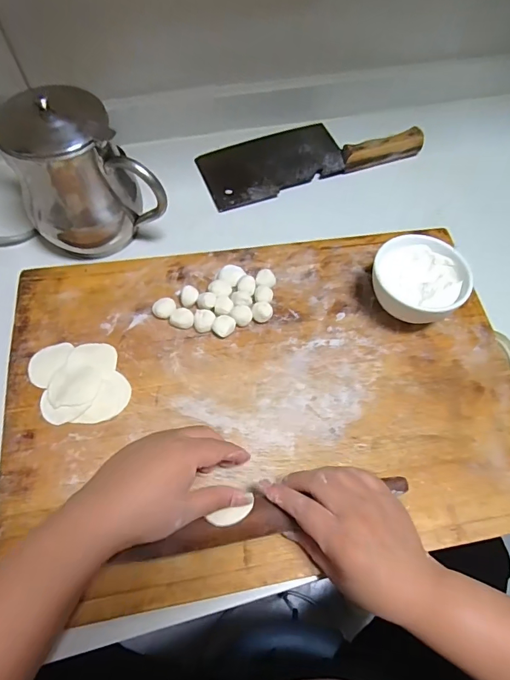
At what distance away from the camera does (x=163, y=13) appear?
2.582ft

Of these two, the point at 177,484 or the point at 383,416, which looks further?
the point at 383,416

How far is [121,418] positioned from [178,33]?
68.3 cm

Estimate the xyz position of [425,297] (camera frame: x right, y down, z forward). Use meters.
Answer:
(0.172, -0.042, 0.426)

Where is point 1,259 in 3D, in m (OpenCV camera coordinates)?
(-0.294, -0.092, 0.540)

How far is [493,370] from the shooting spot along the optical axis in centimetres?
43.2

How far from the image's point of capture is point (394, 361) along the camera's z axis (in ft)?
1.441

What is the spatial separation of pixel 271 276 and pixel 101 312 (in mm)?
185

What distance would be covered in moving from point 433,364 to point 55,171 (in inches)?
16.71

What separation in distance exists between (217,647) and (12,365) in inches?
18.40

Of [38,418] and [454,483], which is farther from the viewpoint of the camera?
[38,418]

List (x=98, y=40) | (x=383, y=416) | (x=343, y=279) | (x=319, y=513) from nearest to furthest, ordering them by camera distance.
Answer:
1. (x=319, y=513)
2. (x=383, y=416)
3. (x=343, y=279)
4. (x=98, y=40)

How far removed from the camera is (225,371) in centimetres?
43.3

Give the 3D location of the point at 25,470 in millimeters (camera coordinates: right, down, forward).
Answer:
(-200, 116, 383)

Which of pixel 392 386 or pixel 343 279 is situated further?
pixel 343 279

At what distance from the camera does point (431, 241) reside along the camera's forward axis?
17.74 inches

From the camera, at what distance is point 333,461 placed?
38.7 centimetres

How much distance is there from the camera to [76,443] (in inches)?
15.60

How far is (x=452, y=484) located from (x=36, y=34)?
2.123 ft

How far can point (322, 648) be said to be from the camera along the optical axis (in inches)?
22.76

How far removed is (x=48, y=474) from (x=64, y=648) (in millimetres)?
139

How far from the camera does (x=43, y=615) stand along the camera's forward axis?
0.817 feet

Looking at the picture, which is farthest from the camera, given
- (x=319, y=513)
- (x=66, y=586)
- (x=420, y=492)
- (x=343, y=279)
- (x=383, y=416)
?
(x=343, y=279)
